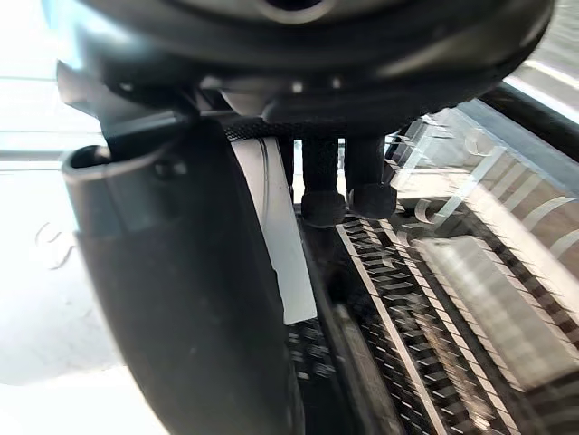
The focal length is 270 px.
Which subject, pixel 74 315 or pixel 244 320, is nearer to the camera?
pixel 244 320

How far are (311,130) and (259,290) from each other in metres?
0.053

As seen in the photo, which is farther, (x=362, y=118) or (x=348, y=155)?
(x=348, y=155)

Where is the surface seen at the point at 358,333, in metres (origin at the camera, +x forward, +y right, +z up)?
(0.440, 0.103, -0.184)

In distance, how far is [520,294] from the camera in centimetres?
57.3

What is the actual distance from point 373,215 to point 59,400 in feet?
0.458

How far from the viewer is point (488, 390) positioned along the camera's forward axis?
41.9 centimetres

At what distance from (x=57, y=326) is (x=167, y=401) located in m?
0.075

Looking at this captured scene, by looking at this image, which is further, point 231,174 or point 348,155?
point 348,155

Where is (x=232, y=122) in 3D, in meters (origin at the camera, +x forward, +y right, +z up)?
(0.074, -0.017, 0.026)

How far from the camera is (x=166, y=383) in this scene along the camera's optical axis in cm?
5.4

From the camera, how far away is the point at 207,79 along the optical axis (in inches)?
1.87

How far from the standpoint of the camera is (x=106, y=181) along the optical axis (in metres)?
0.044

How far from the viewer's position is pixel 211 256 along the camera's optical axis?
0.170ft

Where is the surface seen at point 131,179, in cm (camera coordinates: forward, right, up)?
(4.6, -2.7, 0.7)

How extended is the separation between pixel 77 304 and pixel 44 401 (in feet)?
0.118

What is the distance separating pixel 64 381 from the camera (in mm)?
95

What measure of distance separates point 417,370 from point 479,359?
0.121 m

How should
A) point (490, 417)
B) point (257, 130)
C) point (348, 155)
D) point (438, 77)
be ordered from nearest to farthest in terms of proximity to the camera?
point (438, 77) < point (257, 130) < point (348, 155) < point (490, 417)

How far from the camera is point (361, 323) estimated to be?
45.6 cm

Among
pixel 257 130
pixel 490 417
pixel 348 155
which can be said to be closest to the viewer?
pixel 257 130

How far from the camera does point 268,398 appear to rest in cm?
6.2

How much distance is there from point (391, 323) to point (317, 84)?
494mm
